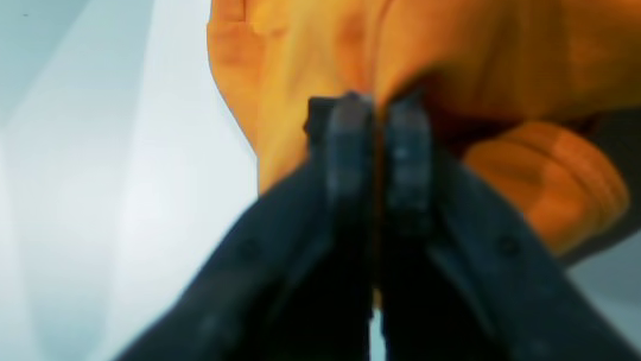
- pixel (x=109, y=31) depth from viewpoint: 316 mm
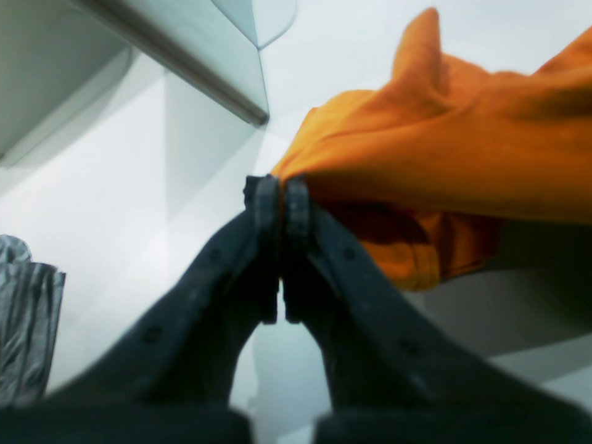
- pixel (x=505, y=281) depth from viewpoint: 213 mm
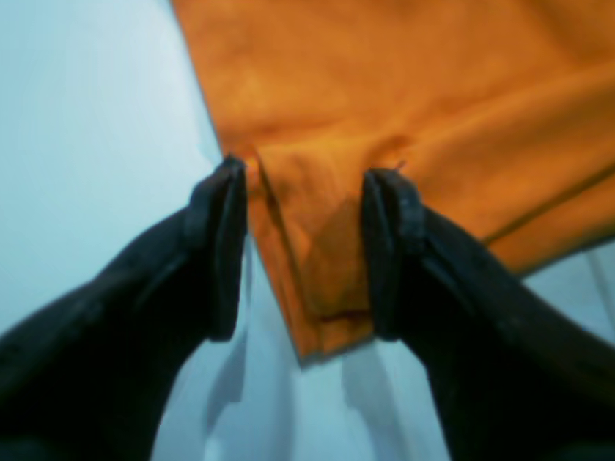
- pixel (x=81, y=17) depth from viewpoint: 150 mm
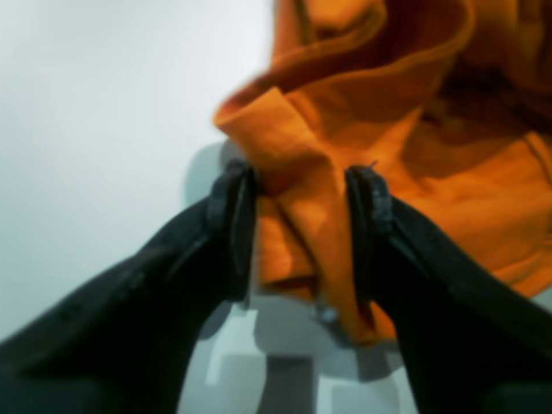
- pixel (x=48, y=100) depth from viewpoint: 116 mm
